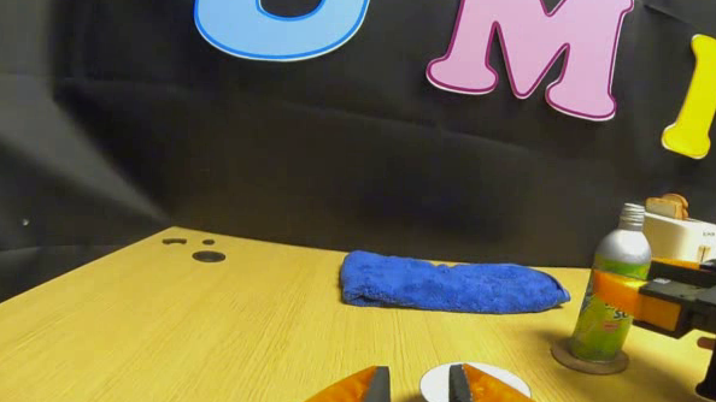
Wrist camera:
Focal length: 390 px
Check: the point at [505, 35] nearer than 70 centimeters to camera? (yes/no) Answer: Yes
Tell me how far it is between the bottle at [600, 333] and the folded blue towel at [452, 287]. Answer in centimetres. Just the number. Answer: 22.1
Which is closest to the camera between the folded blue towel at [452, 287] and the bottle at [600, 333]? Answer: bottle
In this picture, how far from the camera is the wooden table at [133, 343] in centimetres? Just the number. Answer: 29.8
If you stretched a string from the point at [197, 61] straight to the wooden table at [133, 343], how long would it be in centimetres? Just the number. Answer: 47.6
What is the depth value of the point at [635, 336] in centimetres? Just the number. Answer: 38.2
